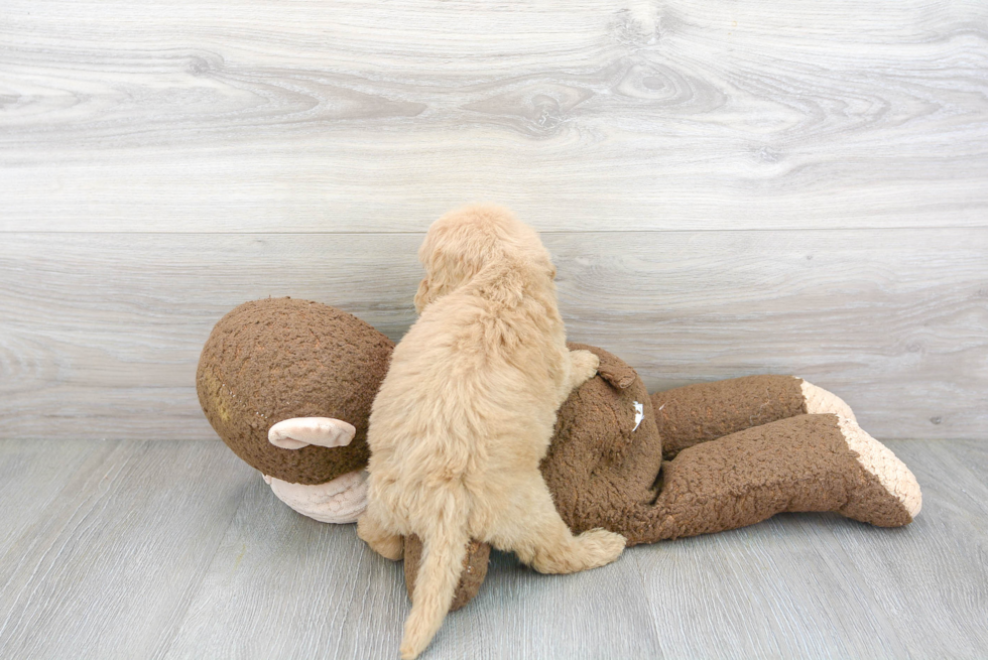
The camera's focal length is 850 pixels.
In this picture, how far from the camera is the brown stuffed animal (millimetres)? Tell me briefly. Looks like 650 mm.
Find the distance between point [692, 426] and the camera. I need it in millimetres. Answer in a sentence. Point [692, 426] sits about 741 mm away.
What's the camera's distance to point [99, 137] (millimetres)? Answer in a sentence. It's roughly 725 mm from the lens.
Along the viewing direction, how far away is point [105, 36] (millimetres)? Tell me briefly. Around 702 mm.
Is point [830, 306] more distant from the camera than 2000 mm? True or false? false
